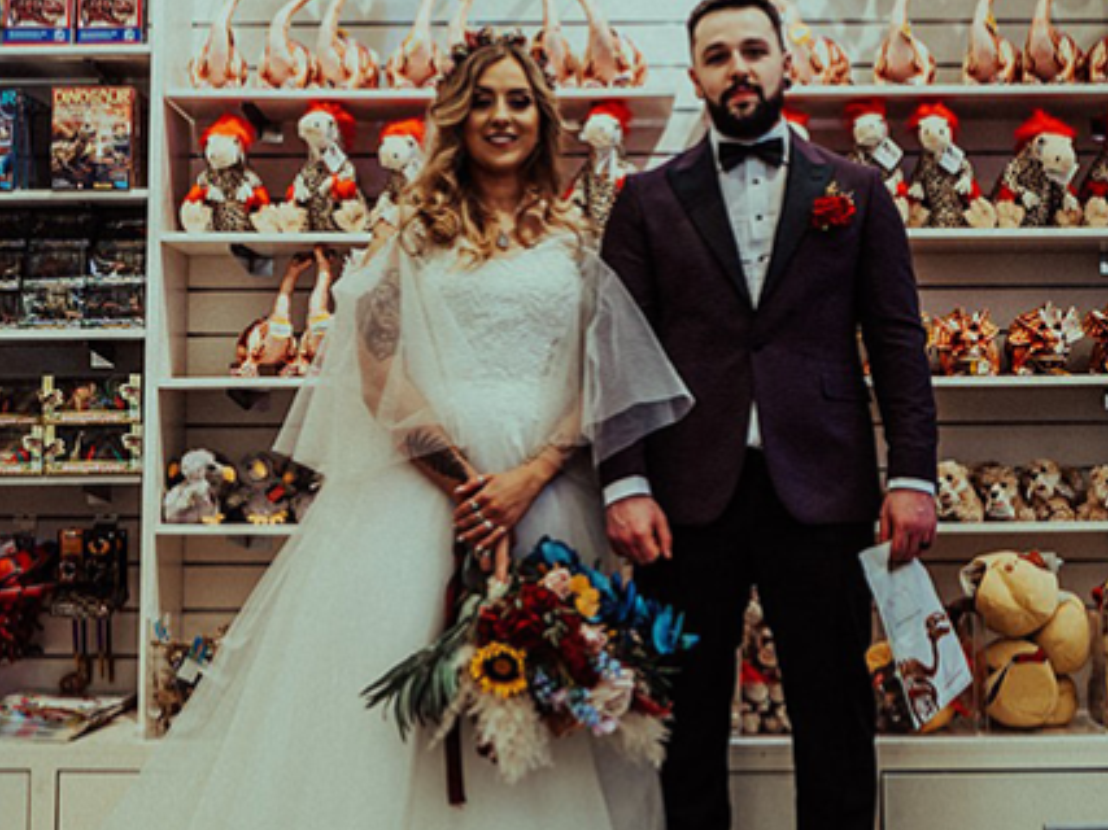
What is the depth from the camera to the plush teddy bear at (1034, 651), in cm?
312.5
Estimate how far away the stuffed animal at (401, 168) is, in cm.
347.3
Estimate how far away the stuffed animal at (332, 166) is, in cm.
350.2
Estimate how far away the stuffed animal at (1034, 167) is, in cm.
347.7
